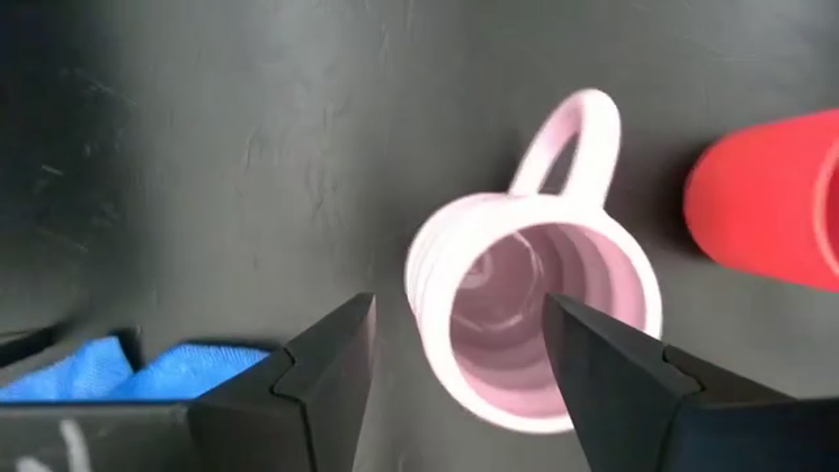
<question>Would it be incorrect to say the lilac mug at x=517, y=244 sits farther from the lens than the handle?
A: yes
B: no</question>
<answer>B</answer>
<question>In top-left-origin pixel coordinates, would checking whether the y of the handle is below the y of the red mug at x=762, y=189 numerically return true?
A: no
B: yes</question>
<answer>B</answer>
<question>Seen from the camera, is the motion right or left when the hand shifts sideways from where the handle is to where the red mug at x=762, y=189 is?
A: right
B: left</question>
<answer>A</answer>
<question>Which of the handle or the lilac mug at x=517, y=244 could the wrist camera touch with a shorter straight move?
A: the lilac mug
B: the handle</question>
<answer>B</answer>
